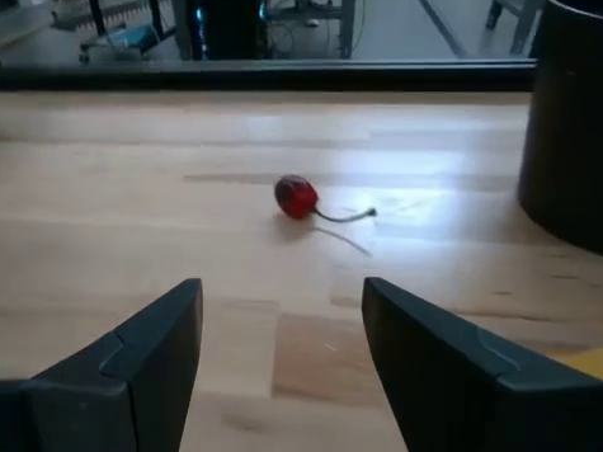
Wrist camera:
> Is the gripper to the left or right of the red strawberry-like toy at (296,193) in the image?
[A] right
[B] left
[B] left
> Straight-line distance from the fingertips of the gripper to the stem at (370,212): greater than 30 cm?
[A] Yes
[B] No
[B] No
